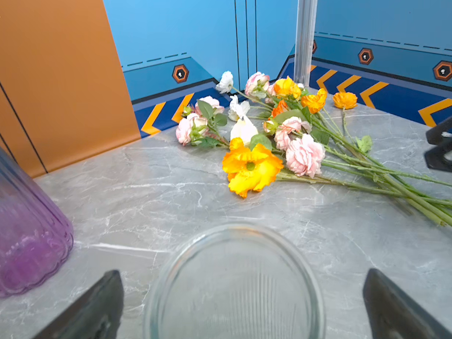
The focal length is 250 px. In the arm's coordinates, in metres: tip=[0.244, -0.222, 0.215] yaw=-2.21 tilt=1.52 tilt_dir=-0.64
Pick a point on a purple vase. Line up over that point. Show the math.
Purple vase: pixel (8, 233)
Where the gripper would land: below the image
Error right in the image ≈ -0.264 m
Error up in the image ≈ 0.143 m
Image right, in the arm's axes = (cos(yaw), sin(yaw)) = (cos(-2.21), sin(-2.21)) = (-0.597, -0.803)
Image up, in the arm's axes = (-sin(yaw), cos(yaw)) = (0.803, -0.597)
Move = error right × image right + error up × image up = -0.264 × (-0.597, -0.803) + 0.143 × (0.803, -0.597) = (0.272, 0.127) m
New position = tip + move = (0.244, -0.222) + (0.272, 0.127) = (0.516, -0.095) m
Distance to move = √(0.272² + 0.127²) = 0.300 m
Already lined up (within 0.02 m)? 0.300 ≥ 0.02, so no
